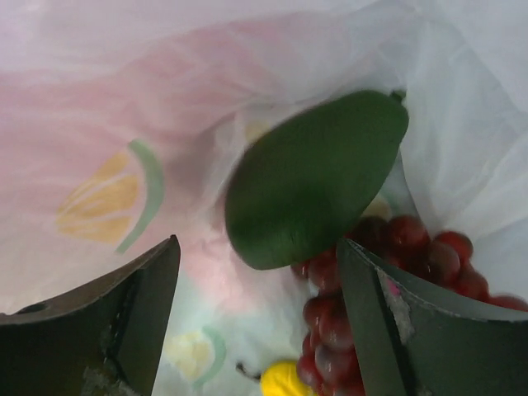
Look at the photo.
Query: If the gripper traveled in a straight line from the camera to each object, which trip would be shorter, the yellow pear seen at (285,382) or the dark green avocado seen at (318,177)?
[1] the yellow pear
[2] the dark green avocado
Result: [2] the dark green avocado
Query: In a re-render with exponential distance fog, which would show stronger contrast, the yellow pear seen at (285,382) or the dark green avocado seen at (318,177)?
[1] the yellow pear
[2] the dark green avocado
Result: [2] the dark green avocado
